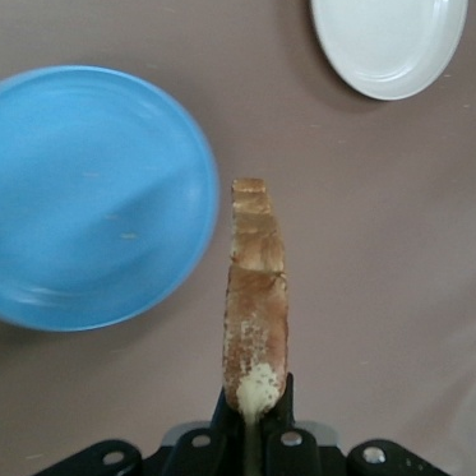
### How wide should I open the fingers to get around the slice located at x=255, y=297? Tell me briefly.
The slice located at x=255, y=297 is approximately 1.7 cm in width.

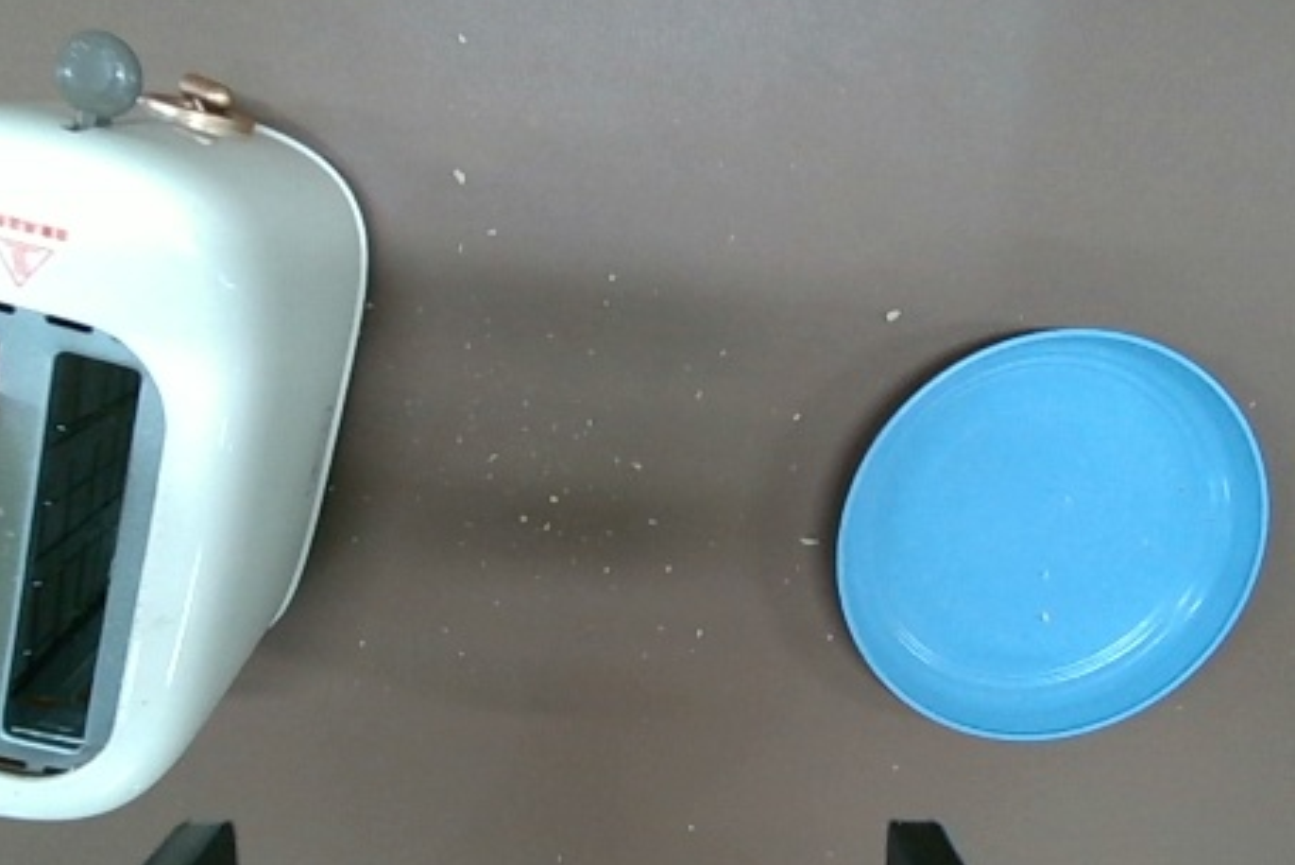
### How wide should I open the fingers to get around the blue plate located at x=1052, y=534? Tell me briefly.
The blue plate located at x=1052, y=534 is approximately 20.0 cm in width.

